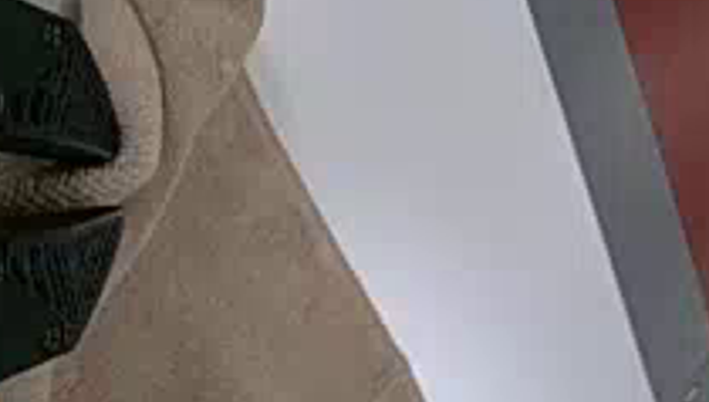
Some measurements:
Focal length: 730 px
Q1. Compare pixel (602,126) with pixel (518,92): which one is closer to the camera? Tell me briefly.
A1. Pixel (518,92) is nearer the lens.

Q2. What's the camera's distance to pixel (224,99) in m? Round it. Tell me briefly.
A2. It's roughly 0.3m from the lens.

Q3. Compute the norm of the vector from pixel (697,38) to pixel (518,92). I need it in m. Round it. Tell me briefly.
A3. ~2.2m

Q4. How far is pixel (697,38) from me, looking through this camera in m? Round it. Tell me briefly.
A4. About 2.3m from the camera.

